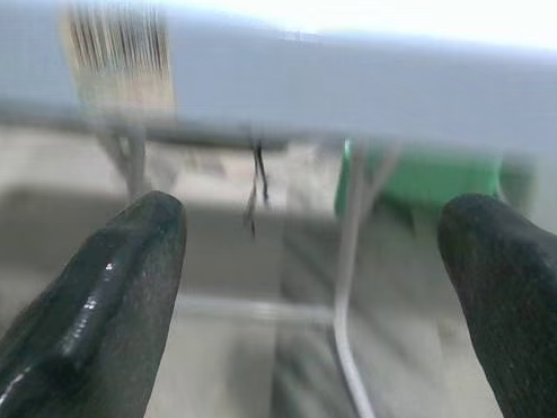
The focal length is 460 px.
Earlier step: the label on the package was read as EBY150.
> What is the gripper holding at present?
Nothing; the gripper is empty.
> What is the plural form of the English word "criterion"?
The plural form of "criterion" is "criteria".
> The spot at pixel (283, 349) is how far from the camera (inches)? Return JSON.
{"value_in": 35.5}
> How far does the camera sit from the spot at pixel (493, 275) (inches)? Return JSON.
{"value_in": 3.1}
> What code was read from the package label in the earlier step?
The code read from the package label was EBY150.
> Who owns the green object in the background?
The photo does not show who owns the green object.
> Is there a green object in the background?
Yes, there is.
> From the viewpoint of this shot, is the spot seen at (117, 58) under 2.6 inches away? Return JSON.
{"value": false}
